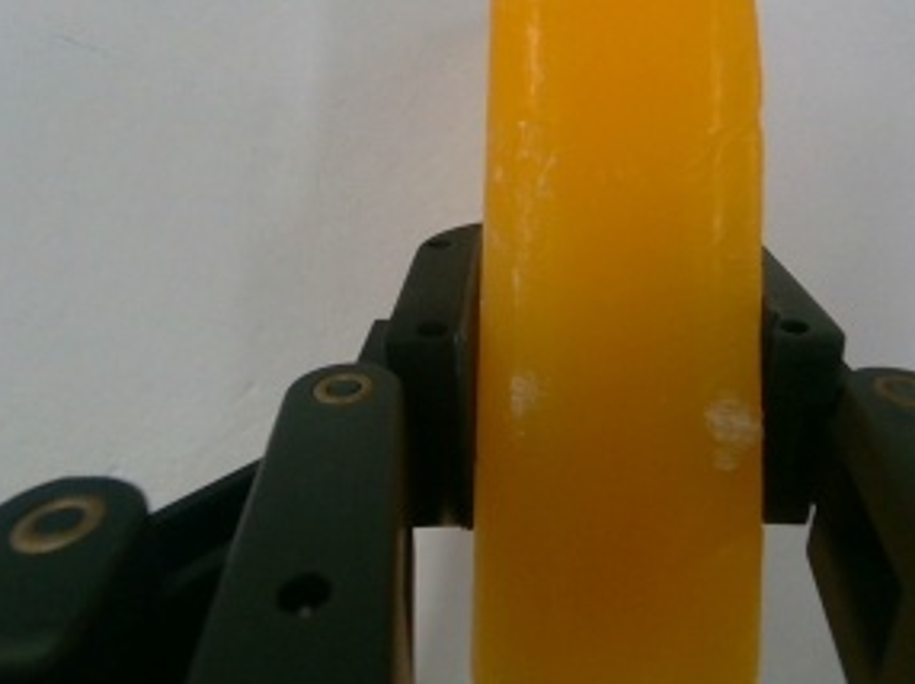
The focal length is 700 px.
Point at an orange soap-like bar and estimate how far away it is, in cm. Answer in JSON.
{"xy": [619, 500], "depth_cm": 8.0}
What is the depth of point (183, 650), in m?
0.064
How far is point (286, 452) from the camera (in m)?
0.067
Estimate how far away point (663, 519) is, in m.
0.079
